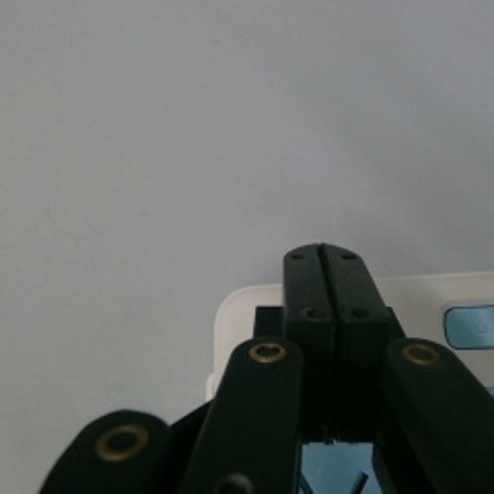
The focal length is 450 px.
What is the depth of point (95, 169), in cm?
18.4
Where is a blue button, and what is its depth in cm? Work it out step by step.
Location: (478, 326)
Edges: (479, 308), (481, 347)
Apparent span = sqrt((481 - 479)**2 + (347 - 308)**2) = 39 px
Actual span ~ 1.0 cm
Depth = focal length * actual span / apparent span = 450 * 1.0 / 39 = 11.5 cm
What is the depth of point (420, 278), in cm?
12.3
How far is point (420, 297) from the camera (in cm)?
12.2
